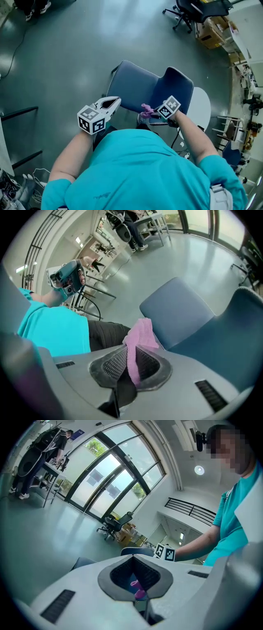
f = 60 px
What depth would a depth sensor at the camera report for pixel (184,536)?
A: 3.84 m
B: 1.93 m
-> A
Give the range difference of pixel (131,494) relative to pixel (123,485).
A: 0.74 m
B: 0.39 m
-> B
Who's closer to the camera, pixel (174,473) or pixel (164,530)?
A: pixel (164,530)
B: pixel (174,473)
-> B
